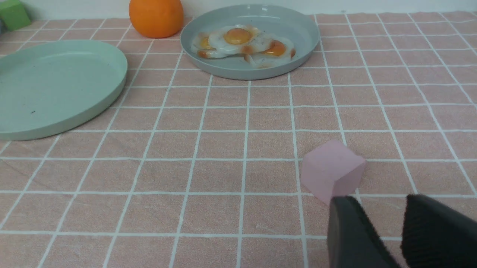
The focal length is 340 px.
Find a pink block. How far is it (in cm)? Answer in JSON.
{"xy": [331, 171], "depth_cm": 25.7}
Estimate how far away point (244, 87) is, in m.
0.406
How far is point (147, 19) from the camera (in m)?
0.476
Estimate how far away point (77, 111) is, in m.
0.377
